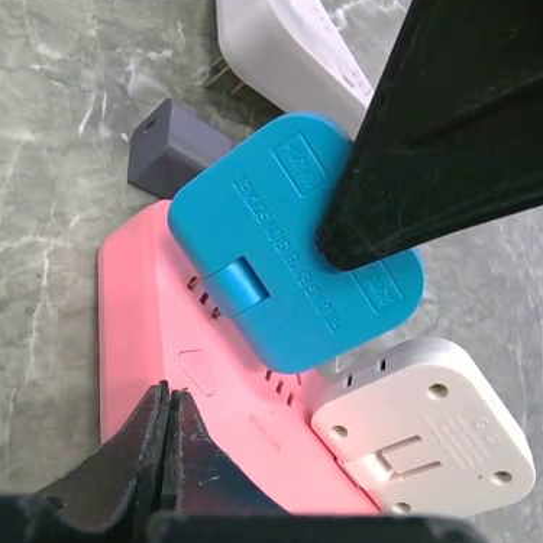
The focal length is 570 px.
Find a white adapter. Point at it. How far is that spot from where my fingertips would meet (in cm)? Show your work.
Where the fingertips would meet: at (172, 401), depth ≈ 14.9 cm
White adapter: at (414, 423), depth ≈ 18.4 cm
Ahead = object depth - fingertip depth = 18.4 - 14.9 = 3.5 cm
Right of the fingertips ≈ 7.8 cm
Down from the fingertips ≈ 1.2 cm
Total distance = sqrt(ahead^2 + right^2 + down^2) = sqrt(3.5^2 + 7.8^2 + 1.2^2) = 8.6 cm
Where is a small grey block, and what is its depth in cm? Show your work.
Location: (173, 145)
Edge pixels: (136, 185), (201, 120)
Size in pixels = sqrt((201 - 136)^2 + (185 - 120)^2) = 92 px
Real size ≈ 3.7 cm
Distance = focal length * real size / size in pixels = 570 * 3.7 / 92 = 22.9 cm
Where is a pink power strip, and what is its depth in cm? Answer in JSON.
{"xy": [162, 330], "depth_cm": 16.5}
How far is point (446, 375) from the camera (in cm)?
17.1
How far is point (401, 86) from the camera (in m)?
0.124
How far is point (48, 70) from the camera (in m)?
0.221
